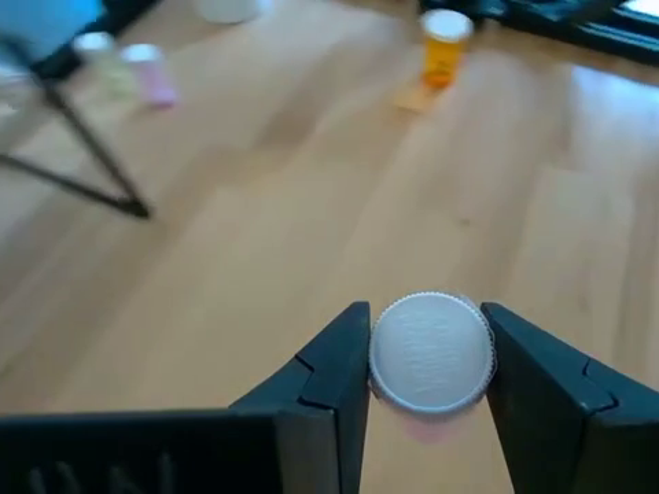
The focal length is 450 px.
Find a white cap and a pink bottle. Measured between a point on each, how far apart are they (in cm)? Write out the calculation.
White cap: pixel (446, 25), depth ≈ 45.6 cm
Pink bottle: pixel (142, 55), depth ≈ 42.8 cm
Offset across the image ≈ 30.3 cm
Depth offset = 45.6 − 42.8 = 2.8 cm
Straight-line distance = √(offset across the image² + depth offset²) = √(30.3² + 2.8²) = 30.4 cm
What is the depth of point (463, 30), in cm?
45.0
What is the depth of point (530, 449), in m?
0.076
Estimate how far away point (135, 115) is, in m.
0.467
